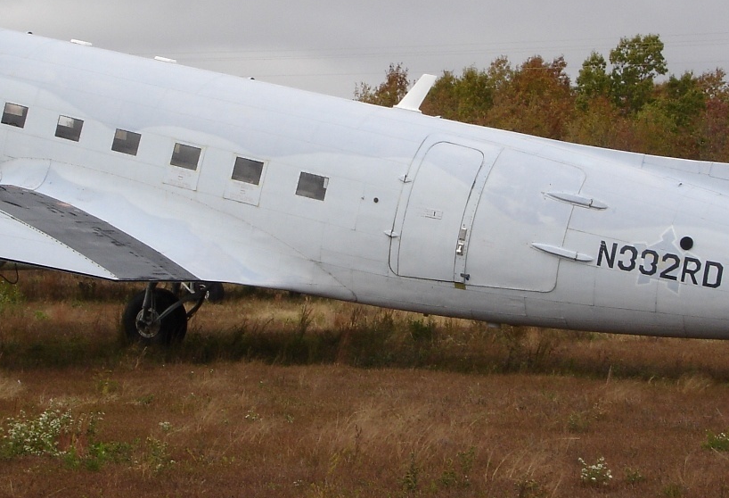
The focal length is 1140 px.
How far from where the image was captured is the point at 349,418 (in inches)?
490

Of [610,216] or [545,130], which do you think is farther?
[545,130]

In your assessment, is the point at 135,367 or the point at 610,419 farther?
the point at 135,367

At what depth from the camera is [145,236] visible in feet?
54.2

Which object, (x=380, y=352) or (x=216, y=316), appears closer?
(x=380, y=352)

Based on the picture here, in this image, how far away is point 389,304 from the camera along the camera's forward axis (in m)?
16.1

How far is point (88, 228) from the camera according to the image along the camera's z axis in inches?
640

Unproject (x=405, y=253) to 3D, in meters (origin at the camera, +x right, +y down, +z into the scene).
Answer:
(0.57, 0.05, 15.58)

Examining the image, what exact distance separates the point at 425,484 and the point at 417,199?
21.4ft

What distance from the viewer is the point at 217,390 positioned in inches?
565

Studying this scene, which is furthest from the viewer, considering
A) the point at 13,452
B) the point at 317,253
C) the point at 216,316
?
the point at 216,316

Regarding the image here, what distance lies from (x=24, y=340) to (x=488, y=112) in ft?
162

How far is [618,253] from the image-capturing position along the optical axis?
14.5 metres

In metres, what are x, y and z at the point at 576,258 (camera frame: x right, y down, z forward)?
(2.72, 0.12, 14.67)

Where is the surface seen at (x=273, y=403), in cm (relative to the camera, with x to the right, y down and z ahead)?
(-106, 180, 1343)

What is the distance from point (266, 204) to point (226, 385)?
9.95 ft

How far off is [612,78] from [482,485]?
65.3 metres

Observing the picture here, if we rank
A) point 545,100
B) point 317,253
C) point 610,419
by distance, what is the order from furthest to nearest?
point 545,100, point 317,253, point 610,419

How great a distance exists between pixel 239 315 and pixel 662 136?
3267 centimetres

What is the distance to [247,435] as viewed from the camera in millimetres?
11265

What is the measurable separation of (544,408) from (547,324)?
1960 mm

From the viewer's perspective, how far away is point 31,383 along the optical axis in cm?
1443

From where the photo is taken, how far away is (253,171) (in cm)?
1667
